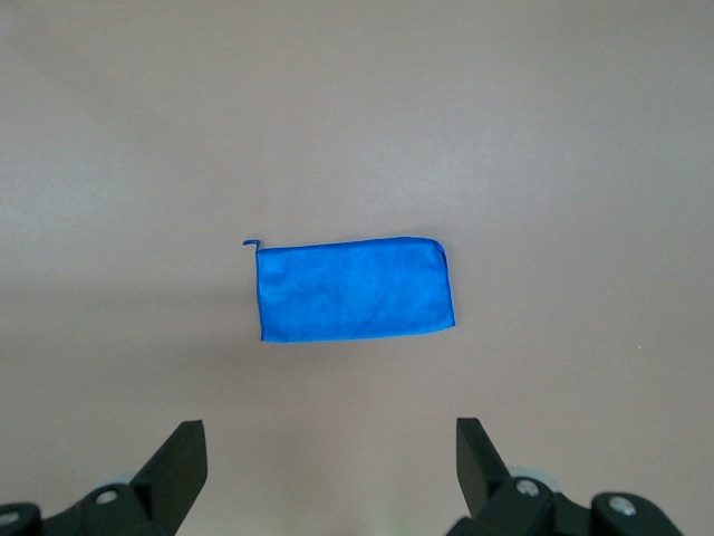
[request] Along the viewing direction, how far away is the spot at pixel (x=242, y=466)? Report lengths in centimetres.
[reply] 71.2 cm.
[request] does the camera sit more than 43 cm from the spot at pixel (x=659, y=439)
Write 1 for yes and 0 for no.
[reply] 1
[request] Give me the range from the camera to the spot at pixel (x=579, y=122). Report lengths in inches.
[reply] 24.9 in.
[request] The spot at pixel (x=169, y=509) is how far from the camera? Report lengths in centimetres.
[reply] 12.2 cm.
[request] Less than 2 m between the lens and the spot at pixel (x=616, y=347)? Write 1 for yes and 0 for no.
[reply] 1
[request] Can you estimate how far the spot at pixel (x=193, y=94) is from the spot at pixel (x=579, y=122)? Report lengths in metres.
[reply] 0.576 m.
